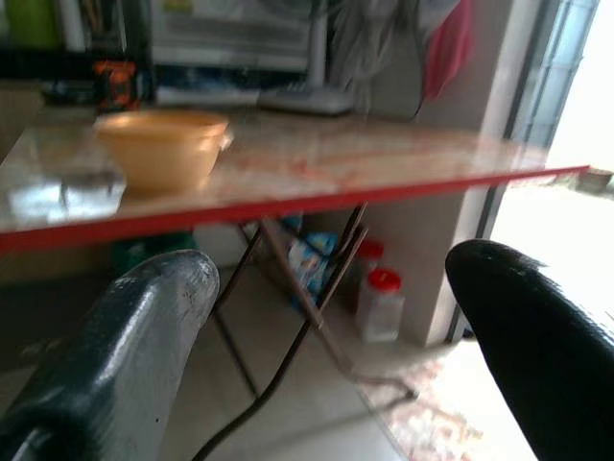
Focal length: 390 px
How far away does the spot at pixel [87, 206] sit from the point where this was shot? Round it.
34 cm.

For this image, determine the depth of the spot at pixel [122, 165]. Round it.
37 cm.

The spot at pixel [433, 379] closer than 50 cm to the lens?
No.

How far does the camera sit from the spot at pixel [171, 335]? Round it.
8 cm.

